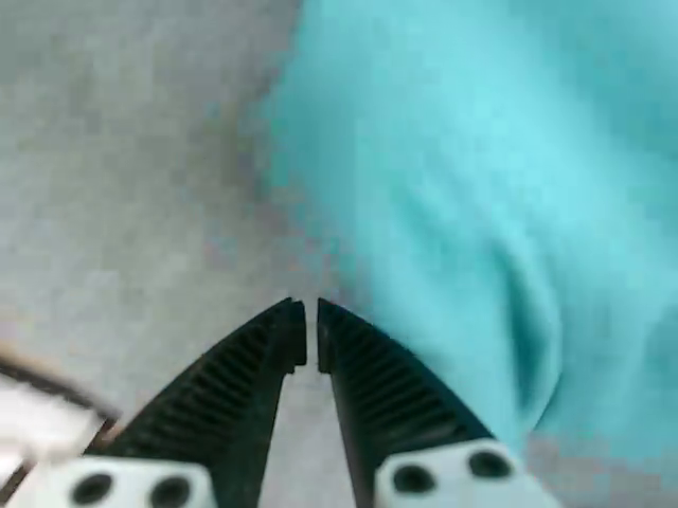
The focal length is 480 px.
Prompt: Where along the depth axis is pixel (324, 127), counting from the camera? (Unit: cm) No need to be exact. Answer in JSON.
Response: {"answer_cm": 12}

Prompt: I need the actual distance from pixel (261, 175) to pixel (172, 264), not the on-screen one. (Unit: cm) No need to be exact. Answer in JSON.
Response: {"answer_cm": 4}

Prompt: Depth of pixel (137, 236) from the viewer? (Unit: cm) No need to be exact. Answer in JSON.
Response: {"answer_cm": 14}

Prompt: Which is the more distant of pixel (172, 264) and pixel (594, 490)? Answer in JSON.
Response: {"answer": "pixel (594, 490)"}

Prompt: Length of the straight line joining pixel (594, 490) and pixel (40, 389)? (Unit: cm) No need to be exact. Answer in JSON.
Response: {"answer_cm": 22}

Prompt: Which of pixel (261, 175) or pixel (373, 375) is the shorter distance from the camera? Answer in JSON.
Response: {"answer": "pixel (373, 375)"}

